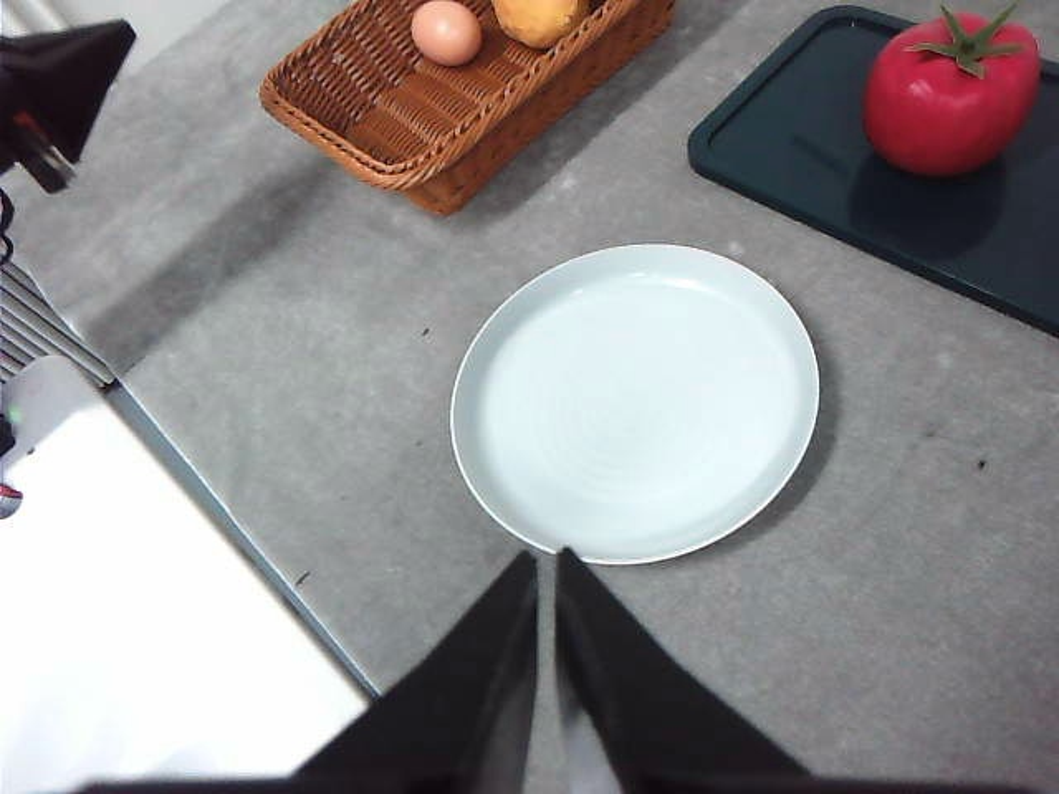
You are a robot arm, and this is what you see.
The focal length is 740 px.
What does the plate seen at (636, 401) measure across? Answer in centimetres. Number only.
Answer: 18.4
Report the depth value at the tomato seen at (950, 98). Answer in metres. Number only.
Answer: 0.356
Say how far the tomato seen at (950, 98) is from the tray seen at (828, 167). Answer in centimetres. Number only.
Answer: 8.1
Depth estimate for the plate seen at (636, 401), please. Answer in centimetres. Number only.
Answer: 38.7
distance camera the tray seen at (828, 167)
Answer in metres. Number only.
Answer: 0.430
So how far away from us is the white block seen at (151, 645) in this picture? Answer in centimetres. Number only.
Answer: 39.3
